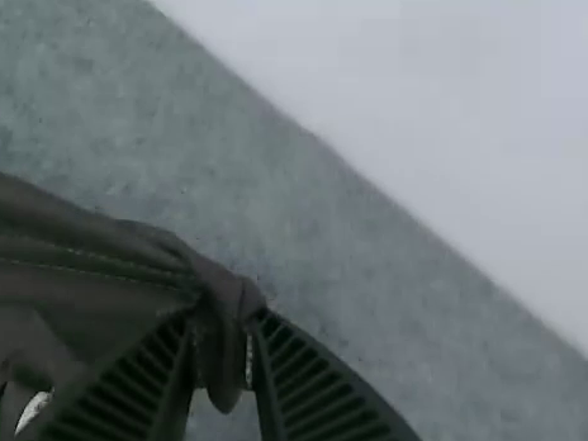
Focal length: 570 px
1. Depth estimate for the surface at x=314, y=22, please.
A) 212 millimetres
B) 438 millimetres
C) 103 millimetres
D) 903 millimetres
B
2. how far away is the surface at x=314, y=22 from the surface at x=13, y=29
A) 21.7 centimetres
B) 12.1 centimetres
A
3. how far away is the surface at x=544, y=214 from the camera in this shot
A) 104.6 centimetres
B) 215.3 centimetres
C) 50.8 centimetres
C
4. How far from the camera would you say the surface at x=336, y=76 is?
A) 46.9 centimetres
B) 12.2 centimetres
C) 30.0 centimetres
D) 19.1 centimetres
A
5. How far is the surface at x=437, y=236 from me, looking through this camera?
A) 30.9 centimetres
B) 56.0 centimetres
B
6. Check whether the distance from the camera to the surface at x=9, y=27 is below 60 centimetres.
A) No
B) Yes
B
